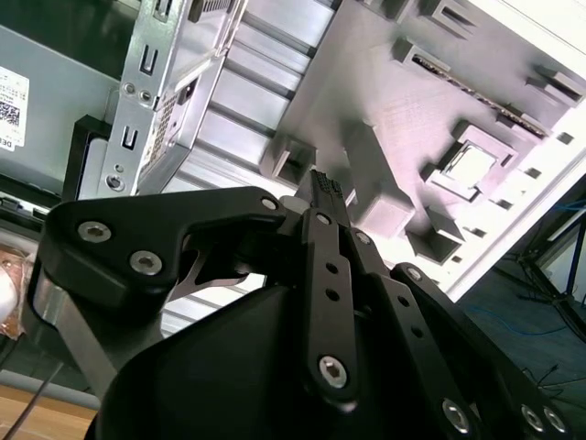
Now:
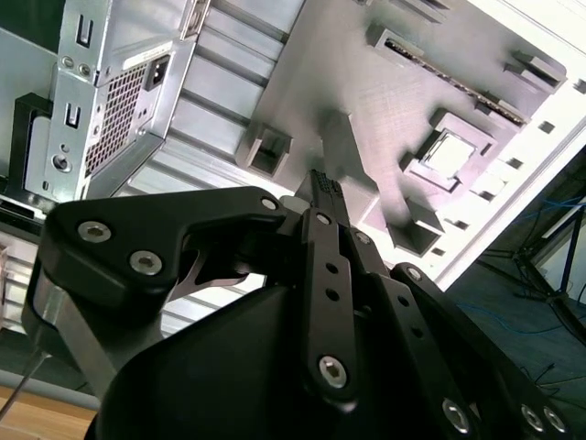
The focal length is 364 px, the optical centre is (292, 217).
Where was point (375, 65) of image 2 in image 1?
[400, 79]
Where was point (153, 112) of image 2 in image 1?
[181, 123]
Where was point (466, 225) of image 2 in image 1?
[484, 233]
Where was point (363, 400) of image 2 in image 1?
on the gripper
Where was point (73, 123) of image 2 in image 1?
[129, 144]
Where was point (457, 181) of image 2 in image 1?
[477, 190]
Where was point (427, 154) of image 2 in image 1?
[448, 165]
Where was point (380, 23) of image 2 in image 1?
[406, 38]
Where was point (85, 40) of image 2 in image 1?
[148, 68]
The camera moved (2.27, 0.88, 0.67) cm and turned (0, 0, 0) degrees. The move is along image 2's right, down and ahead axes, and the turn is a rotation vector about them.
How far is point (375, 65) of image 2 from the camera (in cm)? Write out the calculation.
In image 1: (400, 79)
Lens distortion: small
With the camera's turn undone = (400, 79) rotated by (0, 0, 0) degrees = (400, 79)
Disparity in x = 400 - 375 = 25 px
Pixels from centre = 400 - 292 = 108 px
Depth = (focal length * move right - pixels from centre * move ahead) / disparity = (364 * 2.27 - 108 * 0.67) / 25 = (826.28 - 72.36) / 25 = 753.92 / 25 = 30.2 cm
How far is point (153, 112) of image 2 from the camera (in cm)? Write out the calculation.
In image 1: (181, 123)
Lens distortion: small
With the camera's turn undone = (181, 123) rotated by (0, 0, 0) degrees = (181, 123)
Disparity in x = 181 - 153 = 28 px
Pixels from centre = 181 - 292 = -111 px
Depth = (focal length * move right - pixels from centre * move ahead) / disparity = (364 * 2.27 - (-111) * 0.67) / 28 = (826.28 - (-74.37)) / 28 = 900.65 / 28 = 32.2 cm
